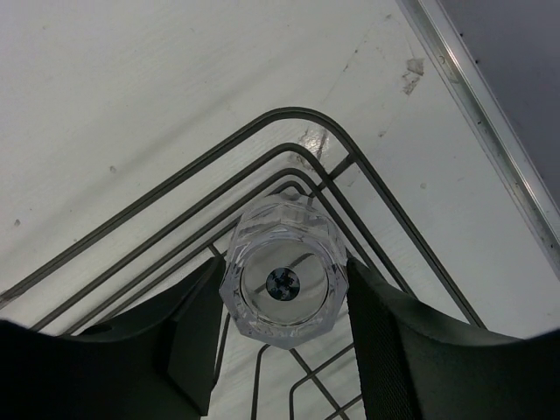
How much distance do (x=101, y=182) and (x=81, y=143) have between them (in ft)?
0.091

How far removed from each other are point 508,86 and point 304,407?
258mm

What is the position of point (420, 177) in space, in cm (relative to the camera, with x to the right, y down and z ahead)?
(8.6, -2.5, 22.0)

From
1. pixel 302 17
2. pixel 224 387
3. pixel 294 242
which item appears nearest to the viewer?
pixel 294 242

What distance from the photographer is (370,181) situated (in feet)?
0.725

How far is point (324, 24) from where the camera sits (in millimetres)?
211

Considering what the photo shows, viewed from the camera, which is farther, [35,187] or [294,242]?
[35,187]

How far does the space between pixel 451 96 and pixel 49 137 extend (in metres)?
0.258

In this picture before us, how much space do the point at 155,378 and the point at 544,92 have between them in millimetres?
271

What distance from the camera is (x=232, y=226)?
0.221 meters

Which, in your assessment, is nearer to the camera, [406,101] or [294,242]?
[294,242]

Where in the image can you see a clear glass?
[282, 284]

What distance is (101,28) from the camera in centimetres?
21.3

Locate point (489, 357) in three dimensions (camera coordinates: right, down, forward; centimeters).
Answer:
(2.8, 2.0, 4.7)

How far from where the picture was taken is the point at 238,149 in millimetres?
218

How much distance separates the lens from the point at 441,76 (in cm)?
21.4

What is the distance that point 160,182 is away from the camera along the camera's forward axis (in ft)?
0.725

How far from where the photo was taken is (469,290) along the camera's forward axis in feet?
0.746
